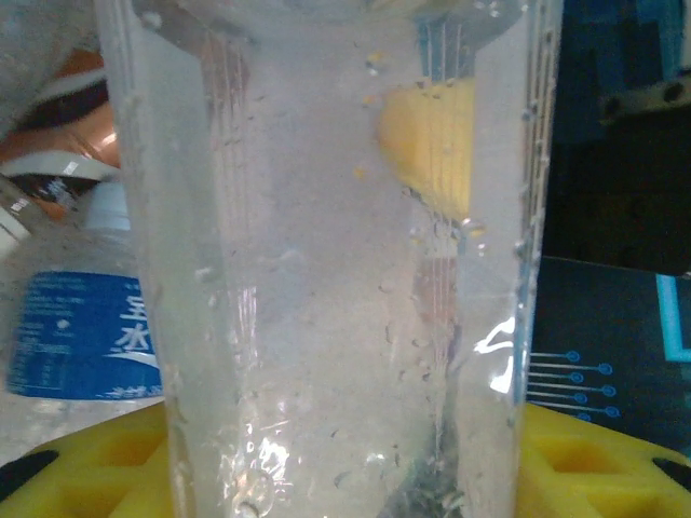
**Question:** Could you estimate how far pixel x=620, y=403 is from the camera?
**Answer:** 59.3 cm.

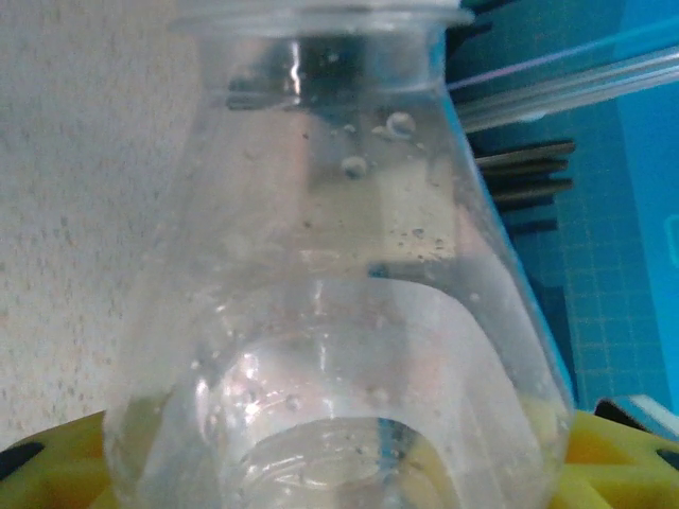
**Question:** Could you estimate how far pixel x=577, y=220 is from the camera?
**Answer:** 63.6 cm.

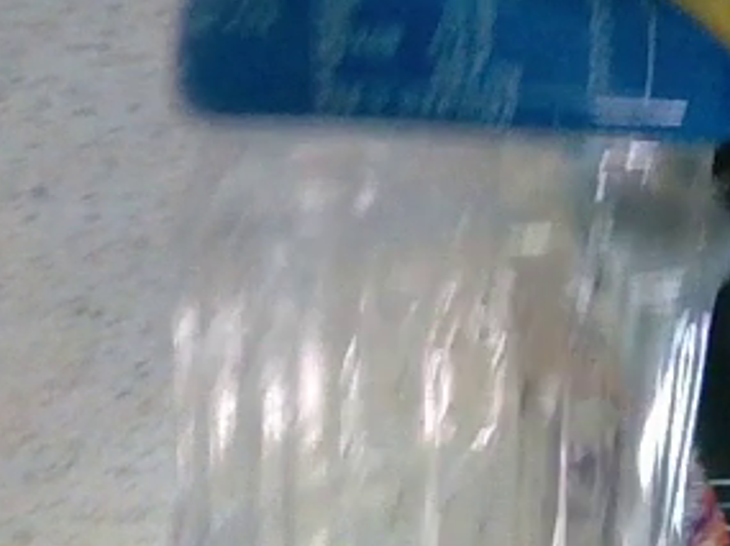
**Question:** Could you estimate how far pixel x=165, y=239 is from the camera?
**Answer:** 33.8 cm.

